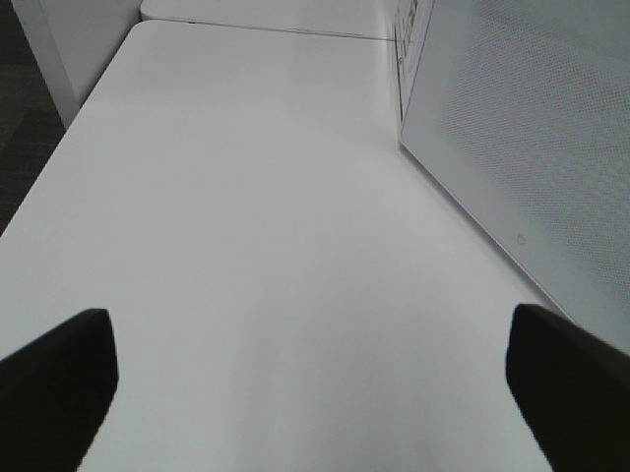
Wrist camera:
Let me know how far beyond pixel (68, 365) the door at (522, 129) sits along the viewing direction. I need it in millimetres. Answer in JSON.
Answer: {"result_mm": 281}
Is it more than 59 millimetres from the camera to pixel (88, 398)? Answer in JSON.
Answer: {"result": true}
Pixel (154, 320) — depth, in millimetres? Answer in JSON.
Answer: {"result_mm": 383}
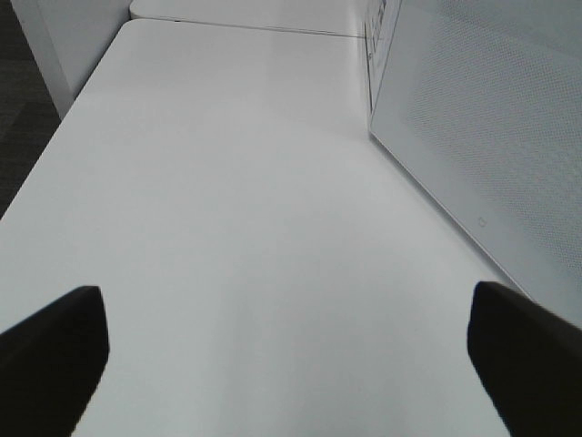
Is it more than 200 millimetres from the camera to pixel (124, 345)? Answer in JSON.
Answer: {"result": true}
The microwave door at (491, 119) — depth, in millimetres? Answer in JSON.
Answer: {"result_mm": 370}
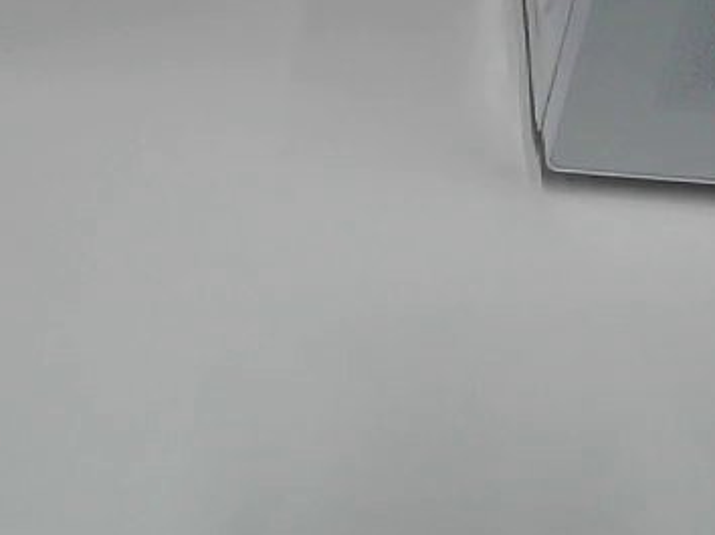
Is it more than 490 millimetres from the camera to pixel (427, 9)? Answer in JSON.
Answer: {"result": true}
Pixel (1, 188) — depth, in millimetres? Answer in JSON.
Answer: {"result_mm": 509}
